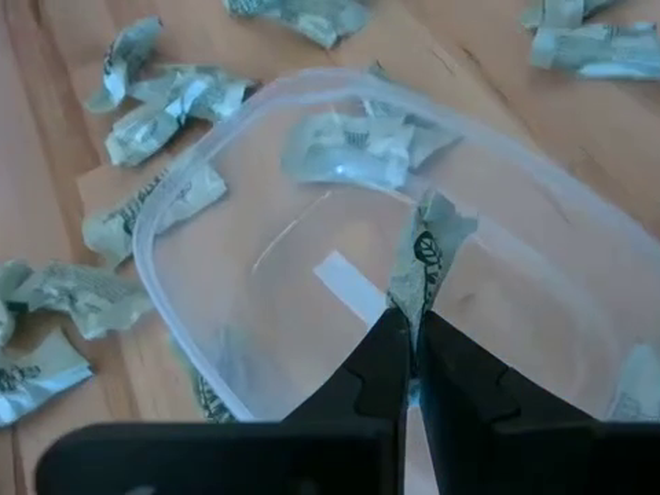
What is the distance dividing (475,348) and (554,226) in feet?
0.296

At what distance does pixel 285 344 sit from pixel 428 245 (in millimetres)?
66

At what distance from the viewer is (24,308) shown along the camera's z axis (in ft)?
0.590

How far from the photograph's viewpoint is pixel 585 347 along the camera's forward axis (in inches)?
5.16

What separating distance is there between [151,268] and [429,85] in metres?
0.138

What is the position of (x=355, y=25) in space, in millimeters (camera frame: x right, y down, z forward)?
(13, -107, 215)

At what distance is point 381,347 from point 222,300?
10.0cm

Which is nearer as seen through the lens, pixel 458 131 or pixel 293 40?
pixel 458 131

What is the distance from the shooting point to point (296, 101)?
20.4 cm

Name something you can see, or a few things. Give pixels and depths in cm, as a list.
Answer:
- bin [587, 234]: 14.6 cm

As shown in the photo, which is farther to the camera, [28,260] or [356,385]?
[28,260]

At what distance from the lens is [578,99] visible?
16.9 cm

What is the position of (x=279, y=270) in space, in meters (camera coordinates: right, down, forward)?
(-0.018, 0.008, 0.169)

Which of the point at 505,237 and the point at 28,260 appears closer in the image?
the point at 505,237

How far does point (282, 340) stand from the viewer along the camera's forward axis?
0.155 metres

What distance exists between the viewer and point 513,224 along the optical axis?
0.504 feet

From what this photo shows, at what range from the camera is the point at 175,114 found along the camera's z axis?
8.18 inches

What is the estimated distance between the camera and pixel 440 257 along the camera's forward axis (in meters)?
0.113
